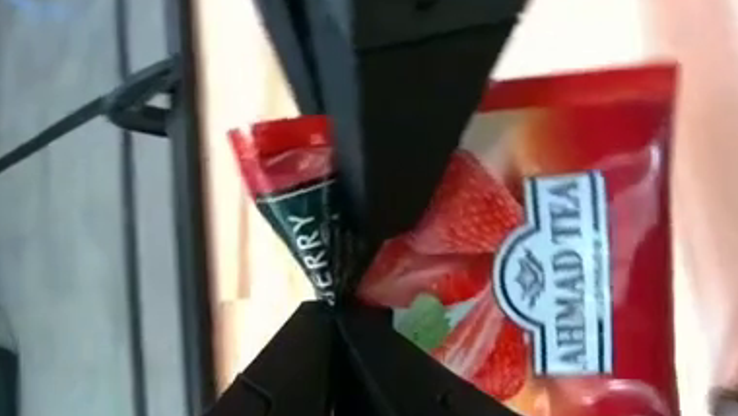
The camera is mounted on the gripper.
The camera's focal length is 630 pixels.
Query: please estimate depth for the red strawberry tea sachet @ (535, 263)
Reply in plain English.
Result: In this image, the depth of the red strawberry tea sachet @ (535, 263) is roughly 0.10m.
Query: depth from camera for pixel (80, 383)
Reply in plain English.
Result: The camera sees pixel (80, 383) at a depth of 2.21m.
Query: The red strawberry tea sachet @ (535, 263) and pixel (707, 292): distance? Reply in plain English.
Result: The red strawberry tea sachet @ (535, 263) and pixel (707, 292) are 0.22m apart.
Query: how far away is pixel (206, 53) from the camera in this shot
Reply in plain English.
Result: The range from the camera to pixel (206, 53) is 0.50m.
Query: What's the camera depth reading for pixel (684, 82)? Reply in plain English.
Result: Pixel (684, 82) has a depth from the camera of 0.29m.
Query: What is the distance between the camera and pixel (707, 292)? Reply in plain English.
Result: The image puts pixel (707, 292) at a depth of 0.28m.
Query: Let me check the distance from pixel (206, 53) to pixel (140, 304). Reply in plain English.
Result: The distance separating pixel (206, 53) and pixel (140, 304) is roughly 1.70m.
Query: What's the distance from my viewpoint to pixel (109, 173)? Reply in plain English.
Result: The scene depth at pixel (109, 173) is 2.19m.
